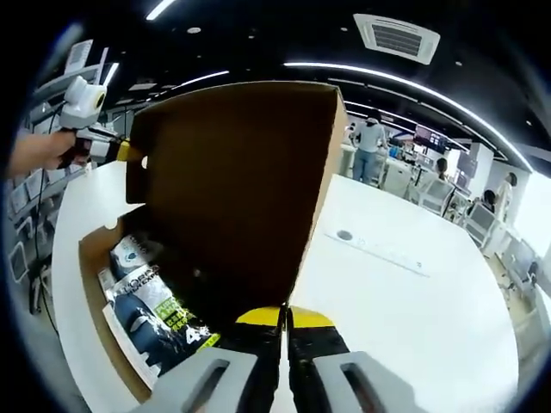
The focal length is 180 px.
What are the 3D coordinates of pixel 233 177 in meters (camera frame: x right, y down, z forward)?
(-0.039, -0.034, 0.135)

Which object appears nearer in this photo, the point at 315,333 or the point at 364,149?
the point at 315,333

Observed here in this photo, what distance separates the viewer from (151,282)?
15.6 cm

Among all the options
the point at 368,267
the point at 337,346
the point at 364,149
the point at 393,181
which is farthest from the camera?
the point at 393,181

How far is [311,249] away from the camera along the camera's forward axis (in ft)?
1.20

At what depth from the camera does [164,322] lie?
12.5cm

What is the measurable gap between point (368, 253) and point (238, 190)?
1.119ft

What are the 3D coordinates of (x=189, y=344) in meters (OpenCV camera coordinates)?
(-0.082, 0.107, 0.115)

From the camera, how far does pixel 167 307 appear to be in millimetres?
139

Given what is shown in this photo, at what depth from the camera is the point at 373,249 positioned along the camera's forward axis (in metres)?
0.39

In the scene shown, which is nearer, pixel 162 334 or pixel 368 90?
pixel 162 334

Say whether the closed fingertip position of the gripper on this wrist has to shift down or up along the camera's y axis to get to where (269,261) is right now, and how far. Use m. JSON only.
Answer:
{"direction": "up", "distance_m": 0.023}

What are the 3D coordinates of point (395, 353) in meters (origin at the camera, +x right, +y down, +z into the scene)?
(0.160, 0.190, 0.172)

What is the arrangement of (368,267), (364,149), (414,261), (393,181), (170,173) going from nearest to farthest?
(170,173), (368,267), (414,261), (364,149), (393,181)

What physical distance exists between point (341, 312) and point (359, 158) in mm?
2690

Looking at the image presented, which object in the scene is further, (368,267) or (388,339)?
(368,267)

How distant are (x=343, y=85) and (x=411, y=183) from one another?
383.6 centimetres

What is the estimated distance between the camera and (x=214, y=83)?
422.5cm

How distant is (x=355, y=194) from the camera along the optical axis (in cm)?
71.4

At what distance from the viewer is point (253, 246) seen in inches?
5.68

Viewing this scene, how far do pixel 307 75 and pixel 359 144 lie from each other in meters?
3.50

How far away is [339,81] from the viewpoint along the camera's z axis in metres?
3.93

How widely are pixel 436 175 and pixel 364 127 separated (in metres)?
1.25

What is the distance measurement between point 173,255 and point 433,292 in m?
0.48

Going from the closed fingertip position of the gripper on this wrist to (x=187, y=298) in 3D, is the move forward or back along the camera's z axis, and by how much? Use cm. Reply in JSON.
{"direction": "forward", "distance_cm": 2.9}

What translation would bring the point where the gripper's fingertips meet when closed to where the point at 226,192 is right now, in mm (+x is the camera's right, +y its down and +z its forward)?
(-58, -79, 14)

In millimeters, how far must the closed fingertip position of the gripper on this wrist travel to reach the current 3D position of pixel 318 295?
157
